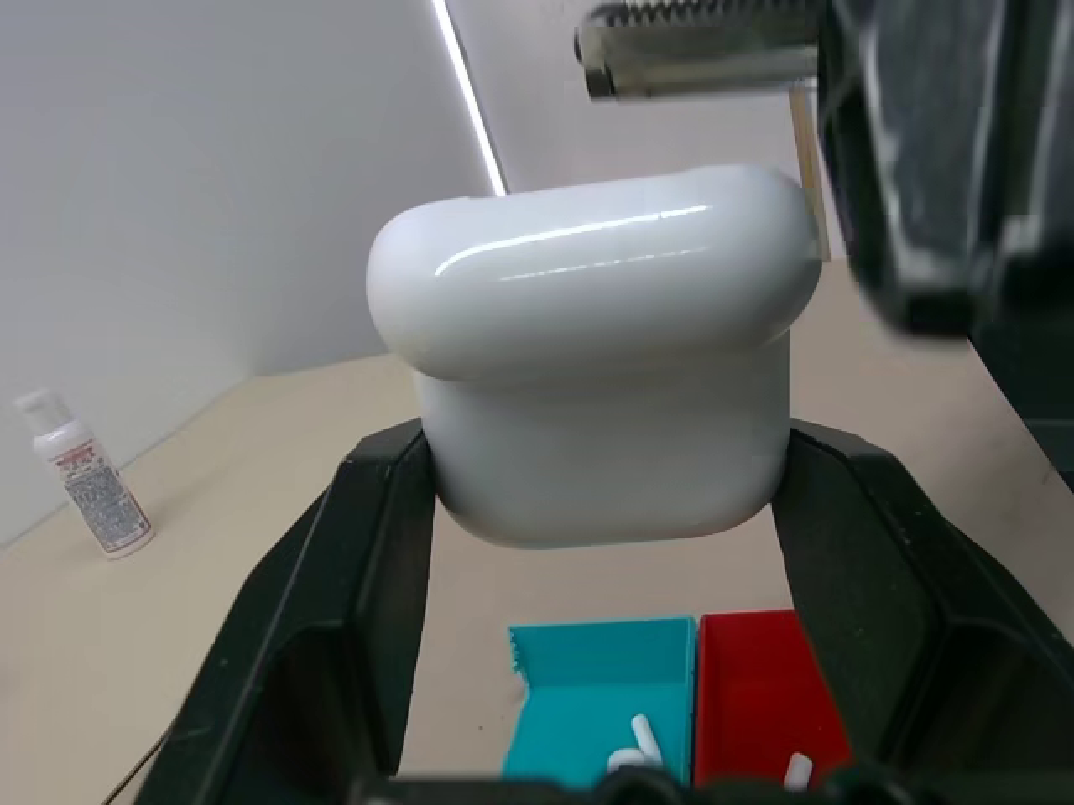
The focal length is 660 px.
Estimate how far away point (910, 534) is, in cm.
6.5
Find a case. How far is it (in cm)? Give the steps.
Pixel: (596, 394)
Edge pixels: (417, 387), (790, 341)
Size in the image = sqrt((790 - 417)^2 + (387 - 341)^2) = 376 px
Physical size: about 4.6 cm
Depth = focal length * physical size / size in the image = 660 * 4.6 / 376 = 8.1 cm
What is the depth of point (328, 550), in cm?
6.5
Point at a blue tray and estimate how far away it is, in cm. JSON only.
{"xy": [578, 646], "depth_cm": 24.1}
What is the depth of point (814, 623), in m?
0.081
